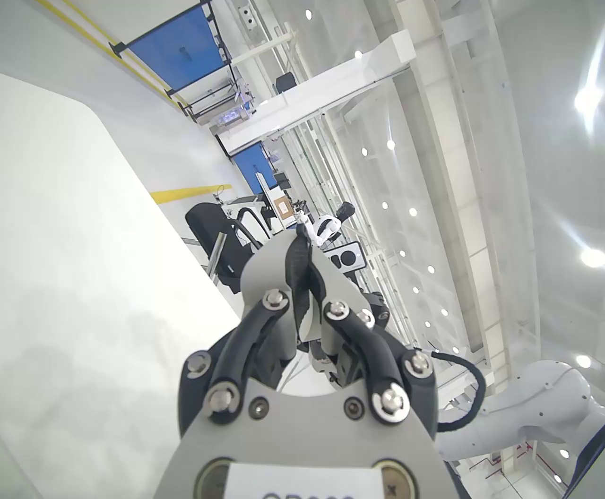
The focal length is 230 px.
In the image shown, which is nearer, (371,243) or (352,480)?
(352,480)

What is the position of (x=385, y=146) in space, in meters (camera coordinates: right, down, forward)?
(1.587, -2.118, 4.586)

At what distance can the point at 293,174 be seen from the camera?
19.175 feet

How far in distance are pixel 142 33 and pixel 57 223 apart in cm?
332.5

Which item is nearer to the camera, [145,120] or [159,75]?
[145,120]

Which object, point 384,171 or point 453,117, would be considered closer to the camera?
point 453,117

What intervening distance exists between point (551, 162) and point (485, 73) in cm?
129.9

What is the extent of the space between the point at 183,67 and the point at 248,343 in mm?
4052

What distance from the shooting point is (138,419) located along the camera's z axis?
200 mm

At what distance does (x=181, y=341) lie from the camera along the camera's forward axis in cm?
30.9

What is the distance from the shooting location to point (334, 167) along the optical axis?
5.655m

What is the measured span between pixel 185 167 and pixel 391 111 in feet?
11.745

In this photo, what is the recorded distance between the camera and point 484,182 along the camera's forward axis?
3.365 meters

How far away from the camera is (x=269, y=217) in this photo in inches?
90.55

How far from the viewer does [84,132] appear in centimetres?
31.8

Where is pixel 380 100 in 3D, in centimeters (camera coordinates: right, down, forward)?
(133.3, -275.3, 409.1)

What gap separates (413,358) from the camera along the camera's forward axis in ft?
0.239

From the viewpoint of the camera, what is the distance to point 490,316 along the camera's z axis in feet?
14.170

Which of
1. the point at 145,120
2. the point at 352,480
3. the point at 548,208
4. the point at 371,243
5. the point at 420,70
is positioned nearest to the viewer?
the point at 352,480

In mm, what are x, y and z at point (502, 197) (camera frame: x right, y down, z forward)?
(2856, -762, 3188)

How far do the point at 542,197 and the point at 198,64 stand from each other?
186.98 inches

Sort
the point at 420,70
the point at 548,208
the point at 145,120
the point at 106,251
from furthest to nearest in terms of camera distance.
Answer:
the point at 420,70 → the point at 548,208 → the point at 145,120 → the point at 106,251

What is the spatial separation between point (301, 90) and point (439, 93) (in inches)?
81.53
